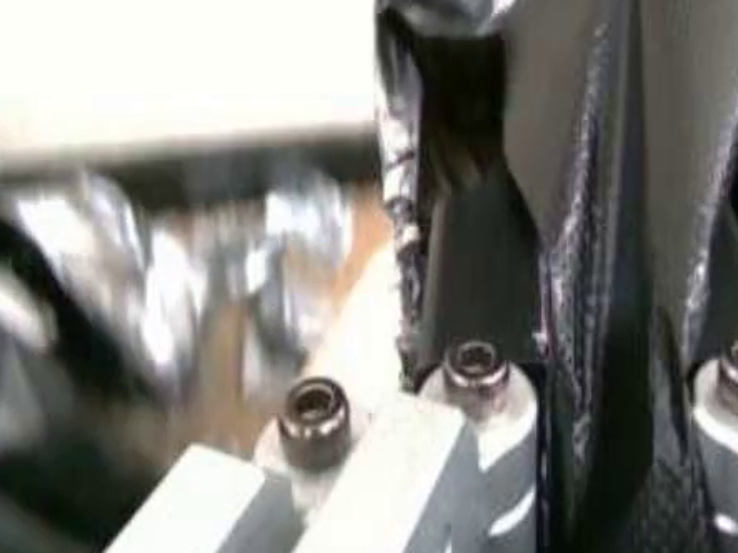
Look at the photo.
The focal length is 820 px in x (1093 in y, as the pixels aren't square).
Could you tell me how far apart pixel 134,287 and pixel 15,99 really are?
(A) 7 inches
(B) 20 inches
(C) 5 inches
(D) 12 inches
(C) 5 inches
In three-dimensional space, how far apart are pixel 102,480 and pixel 219,27?
(A) 5 inches
(B) 8 inches
(C) 3 inches
(D) 2 inches
(B) 8 inches
Pixel 107,212 is less than 8 inches from camera, true?
(A) Yes
(B) No
(B) No
